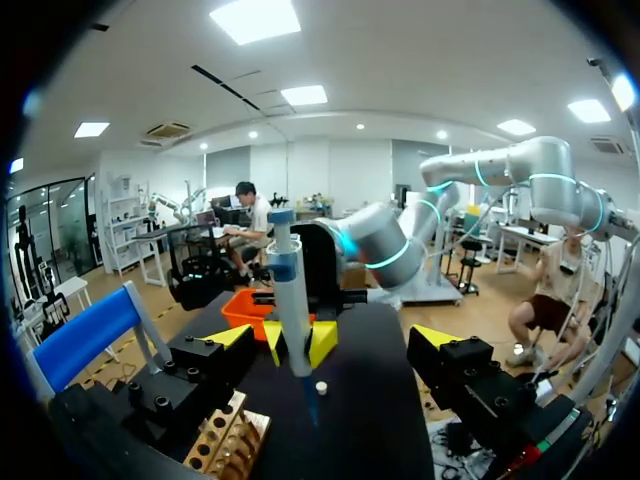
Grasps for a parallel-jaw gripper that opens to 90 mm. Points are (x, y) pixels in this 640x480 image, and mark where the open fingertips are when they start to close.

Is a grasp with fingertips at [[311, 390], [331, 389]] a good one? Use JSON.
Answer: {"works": true}

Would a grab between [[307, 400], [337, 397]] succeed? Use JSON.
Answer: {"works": false, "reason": "misses"}

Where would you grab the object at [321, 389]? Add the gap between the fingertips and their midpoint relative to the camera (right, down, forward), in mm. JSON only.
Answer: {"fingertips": [[311, 391], [331, 390]], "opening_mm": 41, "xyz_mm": [-18, 299, 378]}

